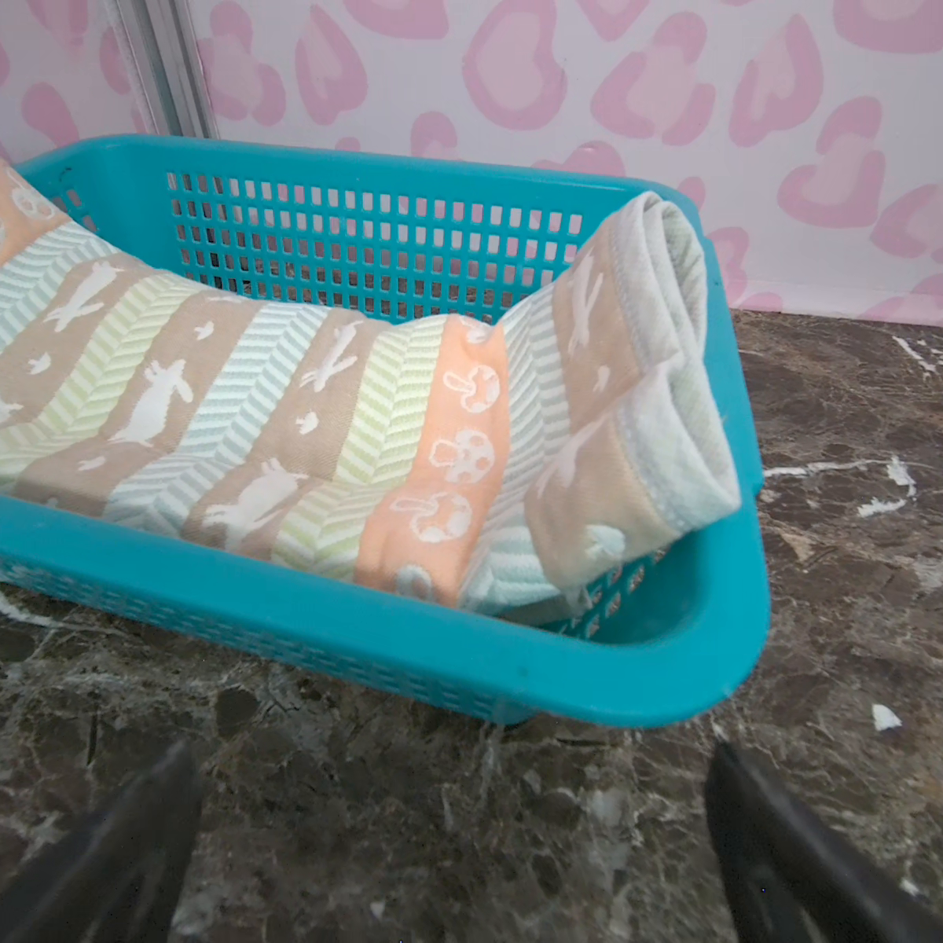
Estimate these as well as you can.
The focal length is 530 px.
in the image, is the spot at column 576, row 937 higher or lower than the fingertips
Lower

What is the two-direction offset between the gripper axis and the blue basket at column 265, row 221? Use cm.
Left by 10.4 centimetres, up by 7.0 centimetres

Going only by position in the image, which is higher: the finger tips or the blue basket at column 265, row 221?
The blue basket at column 265, row 221

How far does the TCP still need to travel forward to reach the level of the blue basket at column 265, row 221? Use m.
0.288 metres

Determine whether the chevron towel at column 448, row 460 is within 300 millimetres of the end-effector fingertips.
Yep

